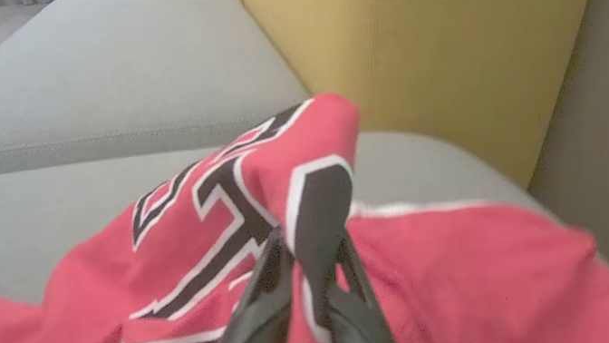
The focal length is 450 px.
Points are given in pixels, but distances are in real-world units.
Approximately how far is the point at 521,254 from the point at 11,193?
37.4 cm

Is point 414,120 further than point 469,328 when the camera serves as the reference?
Yes

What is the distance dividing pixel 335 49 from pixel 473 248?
420 mm

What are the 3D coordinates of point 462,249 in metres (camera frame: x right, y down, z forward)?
(0.086, 0.043, 0.242)

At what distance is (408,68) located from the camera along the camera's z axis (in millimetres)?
554

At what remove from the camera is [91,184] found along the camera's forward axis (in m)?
0.363

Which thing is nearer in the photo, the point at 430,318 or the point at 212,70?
the point at 430,318

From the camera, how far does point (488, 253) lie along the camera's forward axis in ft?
0.810

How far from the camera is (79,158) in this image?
1.798 feet

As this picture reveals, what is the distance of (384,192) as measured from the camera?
14.76 inches

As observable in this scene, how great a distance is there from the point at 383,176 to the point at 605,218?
396 mm

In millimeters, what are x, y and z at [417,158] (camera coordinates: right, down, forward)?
(111, -12, 441)

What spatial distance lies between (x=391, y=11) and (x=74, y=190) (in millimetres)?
382

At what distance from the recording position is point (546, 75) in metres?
0.610

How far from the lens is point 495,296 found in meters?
0.210

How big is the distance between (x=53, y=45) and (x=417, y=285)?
816 millimetres

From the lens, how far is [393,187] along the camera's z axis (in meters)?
0.384

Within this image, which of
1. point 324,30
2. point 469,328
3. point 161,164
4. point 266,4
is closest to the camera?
point 469,328

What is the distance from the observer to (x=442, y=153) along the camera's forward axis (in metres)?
0.456

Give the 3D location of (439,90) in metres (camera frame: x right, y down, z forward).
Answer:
(0.170, -0.102, 0.575)

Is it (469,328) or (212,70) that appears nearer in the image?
(469,328)

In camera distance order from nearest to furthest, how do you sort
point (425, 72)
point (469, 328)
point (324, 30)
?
point (469, 328) < point (425, 72) < point (324, 30)

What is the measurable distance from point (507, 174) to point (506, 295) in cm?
51.1
